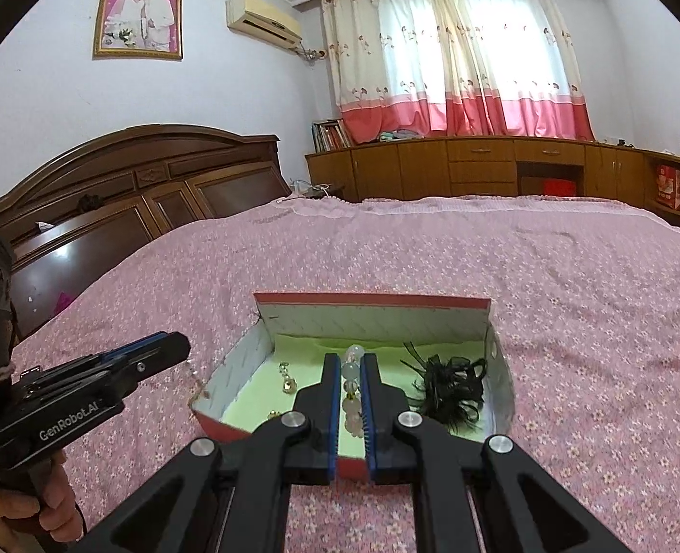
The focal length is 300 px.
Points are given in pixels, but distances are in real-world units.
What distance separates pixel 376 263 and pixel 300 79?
237.9cm

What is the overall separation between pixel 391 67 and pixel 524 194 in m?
1.494

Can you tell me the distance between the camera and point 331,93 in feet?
7.636

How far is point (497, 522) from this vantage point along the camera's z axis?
0.139ft

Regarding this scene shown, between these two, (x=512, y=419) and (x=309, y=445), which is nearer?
(x=309, y=445)

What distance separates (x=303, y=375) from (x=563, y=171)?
2375 millimetres

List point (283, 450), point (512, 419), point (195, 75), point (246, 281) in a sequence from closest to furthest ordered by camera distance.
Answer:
point (283, 450)
point (512, 419)
point (246, 281)
point (195, 75)

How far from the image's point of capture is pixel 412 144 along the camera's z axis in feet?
6.598

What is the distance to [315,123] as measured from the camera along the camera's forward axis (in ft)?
7.852

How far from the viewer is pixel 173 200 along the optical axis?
111.0 centimetres

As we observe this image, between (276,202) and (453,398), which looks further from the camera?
(276,202)

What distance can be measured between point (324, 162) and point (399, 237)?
6.277 ft

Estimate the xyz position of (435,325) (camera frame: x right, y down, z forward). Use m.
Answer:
(0.099, 0.050, 0.295)

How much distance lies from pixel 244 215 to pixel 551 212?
1.096 metres

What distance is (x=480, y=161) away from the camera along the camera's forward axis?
186.3 cm

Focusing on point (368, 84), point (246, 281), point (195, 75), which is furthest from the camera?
point (368, 84)

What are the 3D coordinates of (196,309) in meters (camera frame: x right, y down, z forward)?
(-0.283, 0.063, 0.534)

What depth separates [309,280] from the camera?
549mm

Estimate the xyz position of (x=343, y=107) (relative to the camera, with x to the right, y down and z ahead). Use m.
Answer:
(0.025, -1.448, 2.259)

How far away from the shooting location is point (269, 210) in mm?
1170

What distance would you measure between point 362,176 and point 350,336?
209.5cm

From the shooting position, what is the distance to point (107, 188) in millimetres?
869

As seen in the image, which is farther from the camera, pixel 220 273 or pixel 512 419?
pixel 220 273
